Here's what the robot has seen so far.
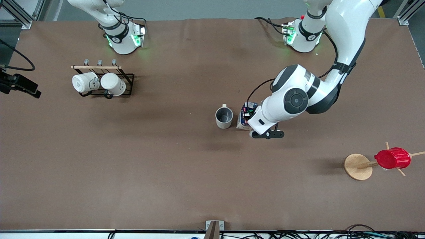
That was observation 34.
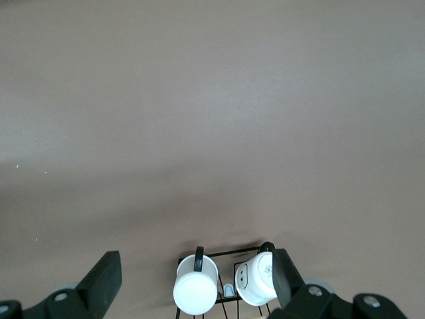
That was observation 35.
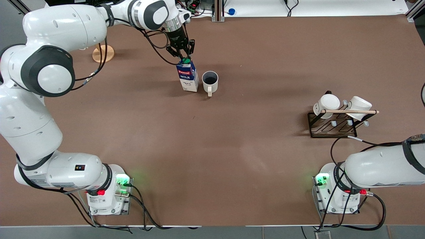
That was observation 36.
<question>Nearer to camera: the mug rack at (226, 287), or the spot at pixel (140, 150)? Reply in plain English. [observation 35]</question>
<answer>That's the mug rack at (226, 287).</answer>
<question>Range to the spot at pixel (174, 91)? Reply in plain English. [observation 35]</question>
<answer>That's 595 mm.</answer>
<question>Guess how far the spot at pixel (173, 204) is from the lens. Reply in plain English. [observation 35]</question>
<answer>631 mm from the camera.</answer>
